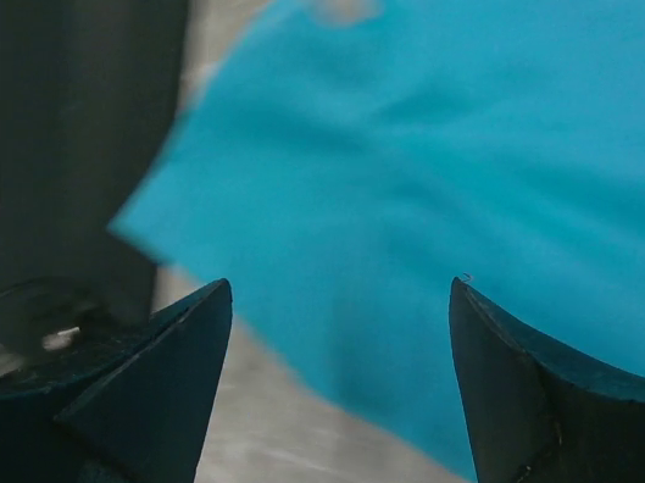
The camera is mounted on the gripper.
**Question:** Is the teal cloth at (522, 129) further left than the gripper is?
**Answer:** no

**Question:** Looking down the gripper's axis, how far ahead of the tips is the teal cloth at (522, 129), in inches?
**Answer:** 2.9 in

